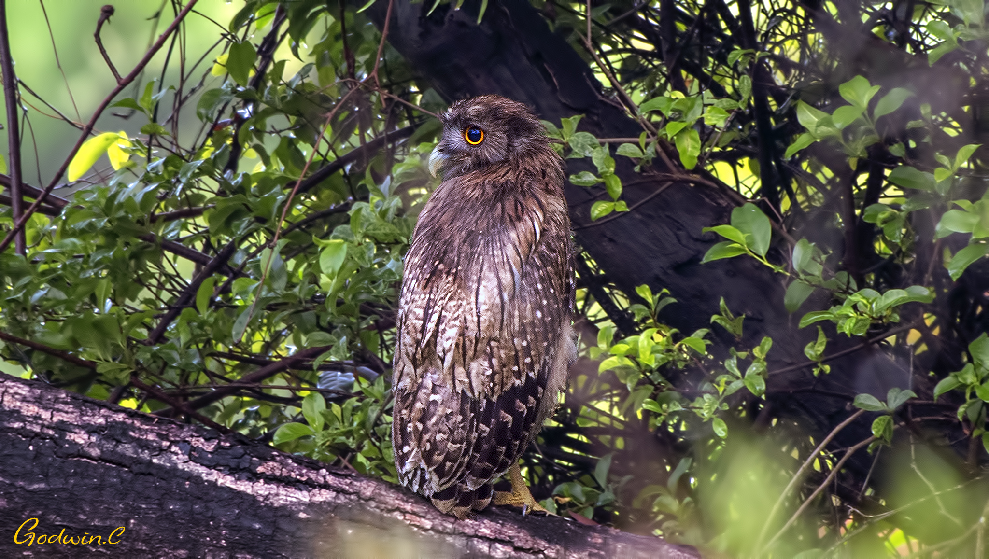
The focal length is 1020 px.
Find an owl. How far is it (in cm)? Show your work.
Location: (484, 309)
Opposite edges: (457, 516), (504, 98)
Size in pixels = sqrt((504 - 457)^2 + (516 - 98)^2) = 421 px
Physical size: about 48.0 cm
Depth = focal length * physical size / size in pixels = 1020 * 48.0 / 421 = 116.3 cm
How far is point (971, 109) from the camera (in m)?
1.185
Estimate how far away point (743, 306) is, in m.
1.290
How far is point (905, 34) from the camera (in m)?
1.234
